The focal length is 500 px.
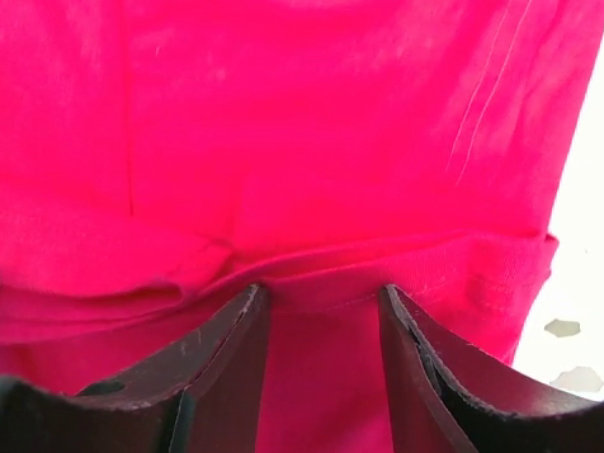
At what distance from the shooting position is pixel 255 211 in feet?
0.564

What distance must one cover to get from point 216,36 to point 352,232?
0.084 m

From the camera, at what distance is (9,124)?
0.175 m

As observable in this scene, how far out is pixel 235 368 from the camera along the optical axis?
97mm

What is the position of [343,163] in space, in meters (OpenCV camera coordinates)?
(0.014, -0.022, 0.173)

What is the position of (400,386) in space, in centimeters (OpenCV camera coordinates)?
(2.1, 3.5, 10.7)

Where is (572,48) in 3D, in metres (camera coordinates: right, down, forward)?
(0.097, -0.064, 0.174)

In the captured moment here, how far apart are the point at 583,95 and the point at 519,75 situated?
0.028 meters

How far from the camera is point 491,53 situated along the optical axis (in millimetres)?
166

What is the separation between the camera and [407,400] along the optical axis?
97 mm

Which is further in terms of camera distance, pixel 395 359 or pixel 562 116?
pixel 562 116

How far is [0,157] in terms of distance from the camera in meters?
0.175

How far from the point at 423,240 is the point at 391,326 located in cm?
5.2

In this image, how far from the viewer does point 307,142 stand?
174 millimetres

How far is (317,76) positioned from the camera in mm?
174

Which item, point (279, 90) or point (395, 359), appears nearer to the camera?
point (395, 359)

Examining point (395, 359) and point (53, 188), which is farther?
point (53, 188)

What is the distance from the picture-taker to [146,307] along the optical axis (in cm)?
16.7

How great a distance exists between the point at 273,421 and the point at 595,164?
0.493 feet

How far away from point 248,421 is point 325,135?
3.93 inches

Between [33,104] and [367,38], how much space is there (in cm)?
11.8
